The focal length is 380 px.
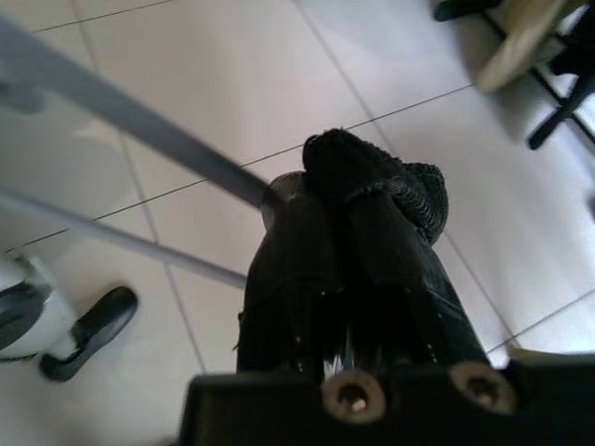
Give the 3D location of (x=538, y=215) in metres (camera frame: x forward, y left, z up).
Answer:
(0.831, -0.559, 0.001)

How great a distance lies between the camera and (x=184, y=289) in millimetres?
729

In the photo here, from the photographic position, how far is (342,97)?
3.096ft

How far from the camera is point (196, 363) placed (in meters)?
0.674

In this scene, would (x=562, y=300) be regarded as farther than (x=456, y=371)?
Yes

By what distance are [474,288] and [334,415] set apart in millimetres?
811

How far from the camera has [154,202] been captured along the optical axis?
2.675ft

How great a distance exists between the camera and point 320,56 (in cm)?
99.7

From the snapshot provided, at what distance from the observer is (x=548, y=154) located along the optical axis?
2.923ft

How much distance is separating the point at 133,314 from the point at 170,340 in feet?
0.283

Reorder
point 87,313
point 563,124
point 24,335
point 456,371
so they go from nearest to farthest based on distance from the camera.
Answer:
point 456,371 < point 24,335 < point 87,313 < point 563,124

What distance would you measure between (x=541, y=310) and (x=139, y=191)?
90.0cm

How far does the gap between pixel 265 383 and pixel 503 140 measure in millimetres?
1014

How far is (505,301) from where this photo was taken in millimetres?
757

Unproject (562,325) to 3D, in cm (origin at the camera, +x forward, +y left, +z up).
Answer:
(73.8, -54.8, -22.6)

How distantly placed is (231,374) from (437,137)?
940 millimetres

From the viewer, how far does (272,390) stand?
0.060 metres

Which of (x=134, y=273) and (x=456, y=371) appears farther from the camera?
(x=134, y=273)

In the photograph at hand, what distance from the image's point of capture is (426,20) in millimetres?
1071

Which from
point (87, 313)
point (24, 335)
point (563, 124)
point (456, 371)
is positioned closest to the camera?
point (456, 371)

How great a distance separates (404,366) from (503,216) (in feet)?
2.907

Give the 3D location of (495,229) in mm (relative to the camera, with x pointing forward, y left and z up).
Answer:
(816, -451, -32)
